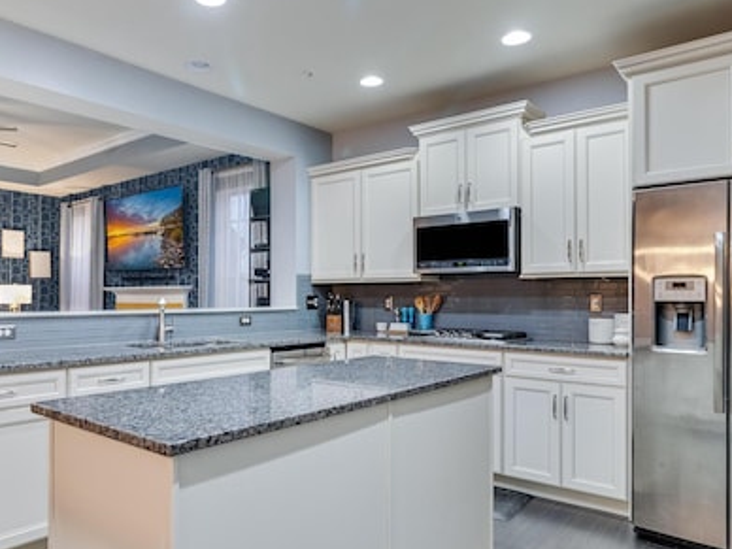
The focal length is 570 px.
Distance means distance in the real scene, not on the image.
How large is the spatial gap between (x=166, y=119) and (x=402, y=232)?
193 cm

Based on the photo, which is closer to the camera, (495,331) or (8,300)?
(495,331)

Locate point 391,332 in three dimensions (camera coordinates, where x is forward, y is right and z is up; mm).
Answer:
(4438, 176, -458)

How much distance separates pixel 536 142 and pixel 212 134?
2251 millimetres

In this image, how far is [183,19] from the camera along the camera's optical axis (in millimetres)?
3033

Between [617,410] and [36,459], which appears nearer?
[36,459]

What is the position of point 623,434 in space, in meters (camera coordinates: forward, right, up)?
(3.26, 1.39, -0.88)

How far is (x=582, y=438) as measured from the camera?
3.39 metres

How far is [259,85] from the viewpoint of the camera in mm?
4032

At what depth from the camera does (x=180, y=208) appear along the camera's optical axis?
21.2 ft

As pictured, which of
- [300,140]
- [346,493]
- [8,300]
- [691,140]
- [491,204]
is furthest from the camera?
[8,300]

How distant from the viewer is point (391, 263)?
4576 mm

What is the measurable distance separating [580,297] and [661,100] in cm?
140

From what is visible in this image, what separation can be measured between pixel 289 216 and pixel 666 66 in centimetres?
293

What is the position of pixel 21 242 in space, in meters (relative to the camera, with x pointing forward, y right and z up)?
(7.58, -4.89, 0.46)

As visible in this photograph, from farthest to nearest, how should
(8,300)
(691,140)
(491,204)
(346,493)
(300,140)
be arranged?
(8,300), (300,140), (491,204), (691,140), (346,493)

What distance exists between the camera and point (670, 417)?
2.95 metres

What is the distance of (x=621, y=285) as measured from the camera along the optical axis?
12.8 feet

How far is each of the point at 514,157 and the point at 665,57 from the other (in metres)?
1.07

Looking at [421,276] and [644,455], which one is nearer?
[644,455]

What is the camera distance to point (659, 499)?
296 centimetres

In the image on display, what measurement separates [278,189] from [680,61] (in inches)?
122

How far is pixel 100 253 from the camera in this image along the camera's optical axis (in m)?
7.38
